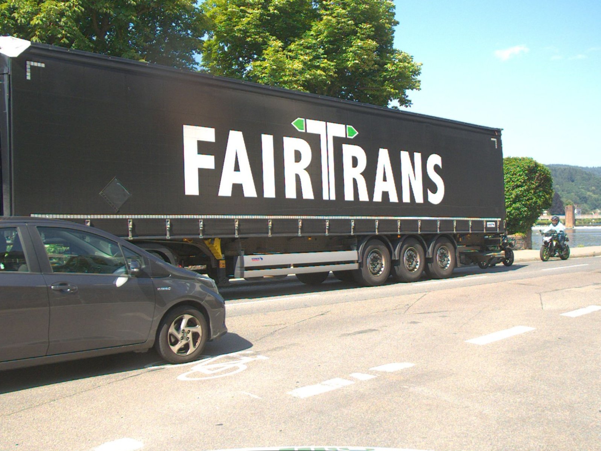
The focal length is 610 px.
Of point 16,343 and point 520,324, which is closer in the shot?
point 16,343

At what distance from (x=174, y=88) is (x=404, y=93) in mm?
19166

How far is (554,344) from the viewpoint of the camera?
738cm

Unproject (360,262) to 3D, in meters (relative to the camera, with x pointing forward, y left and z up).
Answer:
(13.78, -1.37, -0.80)

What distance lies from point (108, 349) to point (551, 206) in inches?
1135

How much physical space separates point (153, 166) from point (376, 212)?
569 cm

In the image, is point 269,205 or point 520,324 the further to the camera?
point 269,205

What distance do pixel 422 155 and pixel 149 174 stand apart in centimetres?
765

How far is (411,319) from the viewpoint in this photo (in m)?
9.04

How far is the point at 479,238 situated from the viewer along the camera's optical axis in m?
17.8

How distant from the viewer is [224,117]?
11.2 m

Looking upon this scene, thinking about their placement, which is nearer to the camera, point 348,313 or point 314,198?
point 348,313

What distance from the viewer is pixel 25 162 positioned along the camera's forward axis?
897 cm

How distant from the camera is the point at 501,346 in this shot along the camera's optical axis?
7.24m

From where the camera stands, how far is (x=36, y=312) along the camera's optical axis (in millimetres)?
5370

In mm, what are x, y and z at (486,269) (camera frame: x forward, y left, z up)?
(18631, -5700, -1286)

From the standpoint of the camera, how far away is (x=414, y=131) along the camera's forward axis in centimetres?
1511

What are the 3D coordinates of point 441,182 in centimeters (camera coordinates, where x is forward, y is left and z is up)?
(1569, -363, 107)

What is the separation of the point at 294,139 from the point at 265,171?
1029 millimetres

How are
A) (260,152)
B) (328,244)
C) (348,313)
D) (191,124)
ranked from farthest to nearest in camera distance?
1. (328,244)
2. (260,152)
3. (191,124)
4. (348,313)

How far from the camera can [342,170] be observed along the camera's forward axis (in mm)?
13245

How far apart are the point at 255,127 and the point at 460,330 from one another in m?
5.63

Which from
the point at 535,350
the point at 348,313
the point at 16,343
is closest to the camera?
the point at 16,343
